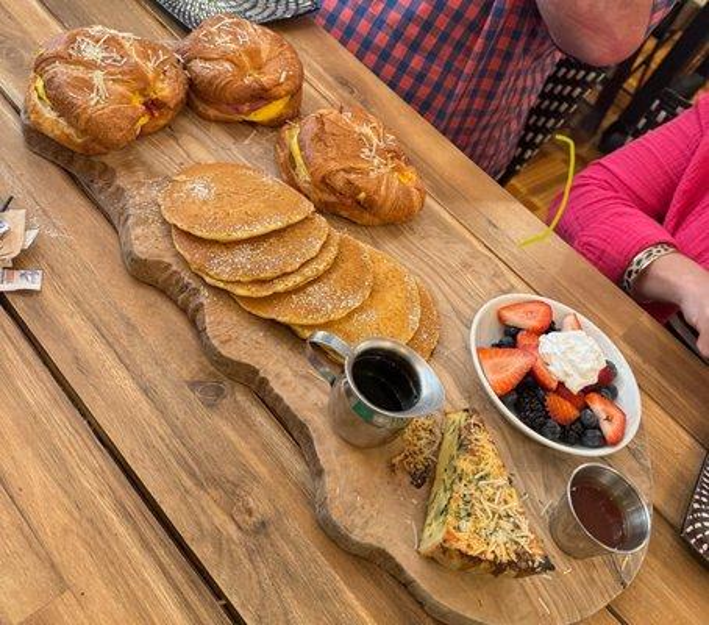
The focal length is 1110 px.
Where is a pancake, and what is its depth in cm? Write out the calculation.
Pixel: (255, 252)
Opposite edges: (186, 260), (324, 242)
Apparent size = sqrt((324 - 186)^2 + (260 - 242)^2) = 139 px
Actual size: about 11.3 cm
Distance = focal length * actual size / apparent size = 1110 * 11.3 / 139 = 90.2 cm
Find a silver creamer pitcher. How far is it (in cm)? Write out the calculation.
Pixel: (374, 388)
Opposite edges: (308, 358), (434, 411)
Apparent size = sqrt((434 - 308)^2 + (411 - 358)^2) = 137 px
Actual size: about 10.3 cm
Distance = focal length * actual size / apparent size = 1110 * 10.3 / 137 = 83.5 cm
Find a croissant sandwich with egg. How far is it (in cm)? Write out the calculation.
Pixel: (102, 89)
Opposite edges: (25, 97), (186, 80)
Apparent size = sqrt((186 - 25)^2 + (97 - 80)^2) = 162 px
Actual size: about 13.8 cm
Distance = focal length * actual size / apparent size = 1110 * 13.8 / 162 = 94.6 cm
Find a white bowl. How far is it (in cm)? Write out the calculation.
Pixel: (611, 352)
Opposite edges: (477, 314), (637, 427)
Apparent size = sqrt((637 - 477)^2 + (427 - 314)^2) = 196 px
Actual size: about 16.8 cm
Distance = focal length * actual size / apparent size = 1110 * 16.8 / 196 = 95.1 cm
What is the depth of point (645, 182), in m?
1.140
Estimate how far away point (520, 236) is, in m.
1.061
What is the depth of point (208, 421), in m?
0.846
